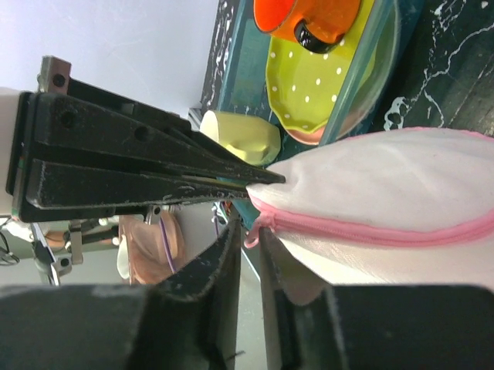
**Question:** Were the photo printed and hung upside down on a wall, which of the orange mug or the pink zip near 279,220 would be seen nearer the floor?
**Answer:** the orange mug

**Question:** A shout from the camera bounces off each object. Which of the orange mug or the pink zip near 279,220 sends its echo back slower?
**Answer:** the orange mug

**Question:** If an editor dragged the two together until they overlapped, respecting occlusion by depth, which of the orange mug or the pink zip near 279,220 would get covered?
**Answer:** the orange mug

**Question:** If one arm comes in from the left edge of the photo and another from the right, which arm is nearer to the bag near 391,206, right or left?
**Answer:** right

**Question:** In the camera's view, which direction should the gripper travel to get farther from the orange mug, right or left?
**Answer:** left

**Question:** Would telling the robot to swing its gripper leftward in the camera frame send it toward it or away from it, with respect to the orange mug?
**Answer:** away from it

